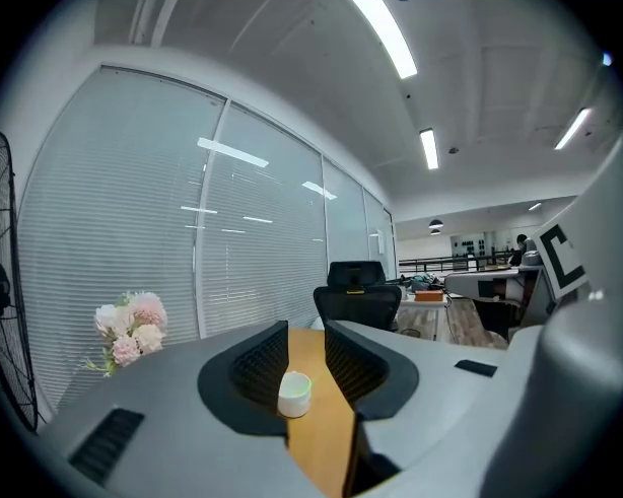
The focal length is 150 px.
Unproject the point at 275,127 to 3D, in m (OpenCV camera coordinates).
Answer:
(-0.331, -1.107, 1.155)

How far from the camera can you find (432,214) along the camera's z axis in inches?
138.97

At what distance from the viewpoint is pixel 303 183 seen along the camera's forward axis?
1371 millimetres

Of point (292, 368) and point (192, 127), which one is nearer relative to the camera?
point (292, 368)

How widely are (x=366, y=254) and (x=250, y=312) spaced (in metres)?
1.961

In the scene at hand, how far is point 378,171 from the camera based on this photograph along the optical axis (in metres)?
3.438

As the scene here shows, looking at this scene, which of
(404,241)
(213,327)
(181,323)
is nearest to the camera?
(181,323)

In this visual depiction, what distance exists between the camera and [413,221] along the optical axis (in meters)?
4.104

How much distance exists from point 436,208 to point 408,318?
120.76 inches

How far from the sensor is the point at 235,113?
2.852ft

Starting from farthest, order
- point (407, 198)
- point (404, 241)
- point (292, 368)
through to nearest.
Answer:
point (404, 241) > point (407, 198) > point (292, 368)

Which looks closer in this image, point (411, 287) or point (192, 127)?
point (192, 127)

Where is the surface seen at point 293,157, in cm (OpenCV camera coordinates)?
(-16.7, -85.2, 129.7)

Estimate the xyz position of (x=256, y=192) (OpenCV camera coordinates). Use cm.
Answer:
(-38.6, -39.5, 99.8)

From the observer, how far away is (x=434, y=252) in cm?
459.0

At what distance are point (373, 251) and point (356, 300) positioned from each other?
1992mm

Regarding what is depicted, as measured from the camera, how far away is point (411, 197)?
3839 millimetres

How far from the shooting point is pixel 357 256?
208.9cm

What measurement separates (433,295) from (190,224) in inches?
74.22

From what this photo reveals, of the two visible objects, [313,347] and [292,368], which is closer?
[292,368]

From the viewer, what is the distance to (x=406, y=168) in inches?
143.42

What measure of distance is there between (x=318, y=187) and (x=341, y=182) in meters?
0.603

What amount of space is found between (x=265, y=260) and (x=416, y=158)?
4.464m
